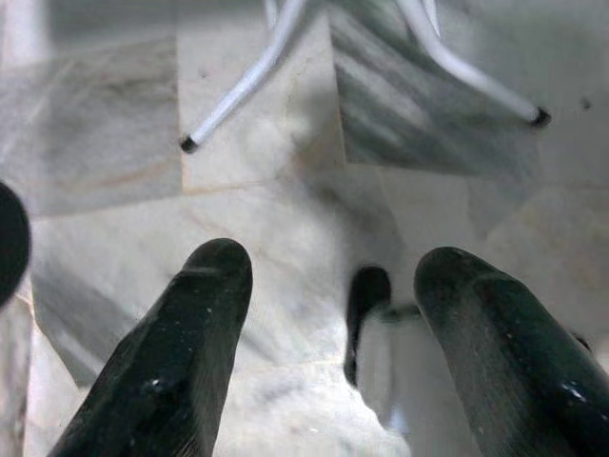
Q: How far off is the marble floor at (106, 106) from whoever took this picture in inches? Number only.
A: 27.8
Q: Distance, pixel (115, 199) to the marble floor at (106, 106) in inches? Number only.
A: 6.9
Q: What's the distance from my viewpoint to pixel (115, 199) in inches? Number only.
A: 27.1
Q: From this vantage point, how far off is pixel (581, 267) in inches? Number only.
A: 24.3
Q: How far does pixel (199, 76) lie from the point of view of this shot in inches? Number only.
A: 27.0
